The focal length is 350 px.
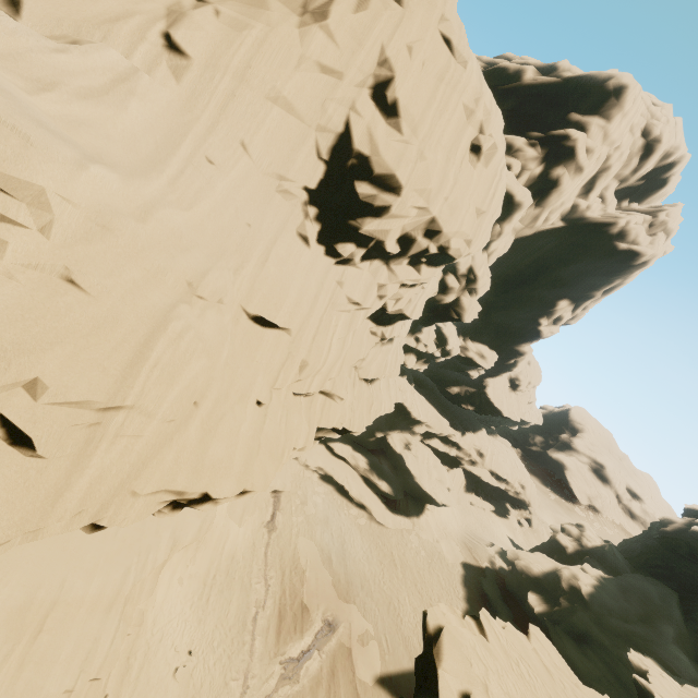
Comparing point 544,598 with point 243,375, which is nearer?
point 243,375

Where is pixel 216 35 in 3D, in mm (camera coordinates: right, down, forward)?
(-3361, -7953, 8852)

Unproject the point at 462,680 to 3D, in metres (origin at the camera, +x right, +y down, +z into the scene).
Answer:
(2.70, 7.83, 8.26)

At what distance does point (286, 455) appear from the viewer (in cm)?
1127

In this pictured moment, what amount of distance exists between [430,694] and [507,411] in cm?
4587

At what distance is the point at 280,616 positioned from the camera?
23703mm

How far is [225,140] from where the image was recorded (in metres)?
10.1

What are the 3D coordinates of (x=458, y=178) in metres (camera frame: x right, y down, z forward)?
(4.87, -7.58, 15.50)

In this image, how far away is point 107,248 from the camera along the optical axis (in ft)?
20.7

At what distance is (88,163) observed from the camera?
18.8 ft

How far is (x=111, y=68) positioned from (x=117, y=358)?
6029 mm

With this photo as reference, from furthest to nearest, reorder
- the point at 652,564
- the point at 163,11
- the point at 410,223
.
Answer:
the point at 652,564 → the point at 410,223 → the point at 163,11

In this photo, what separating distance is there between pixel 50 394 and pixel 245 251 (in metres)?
7.64

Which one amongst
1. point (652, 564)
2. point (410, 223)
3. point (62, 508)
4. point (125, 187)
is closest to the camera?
point (62, 508)

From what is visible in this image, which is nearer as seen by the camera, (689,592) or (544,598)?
(544,598)

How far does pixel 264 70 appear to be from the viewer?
32.9ft

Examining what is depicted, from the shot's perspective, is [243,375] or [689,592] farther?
[689,592]

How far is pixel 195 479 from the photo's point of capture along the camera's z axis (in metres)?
7.77

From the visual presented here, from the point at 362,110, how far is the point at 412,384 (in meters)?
36.5

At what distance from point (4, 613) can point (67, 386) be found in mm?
17335

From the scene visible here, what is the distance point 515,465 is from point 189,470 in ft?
188

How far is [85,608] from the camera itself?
659 inches

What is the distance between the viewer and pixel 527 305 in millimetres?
41562
